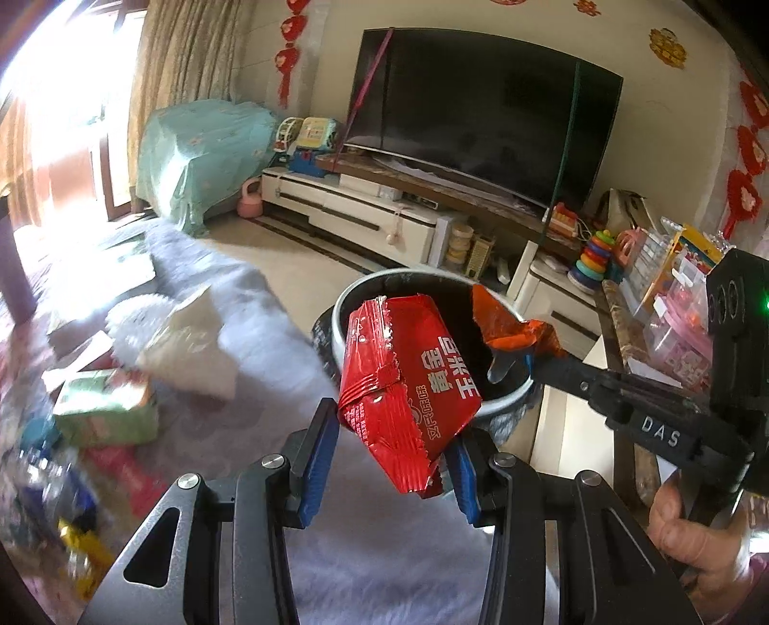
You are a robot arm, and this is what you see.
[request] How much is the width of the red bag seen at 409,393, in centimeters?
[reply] 4.8 centimeters.
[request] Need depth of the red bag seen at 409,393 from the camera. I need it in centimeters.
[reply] 10.2 centimeters.
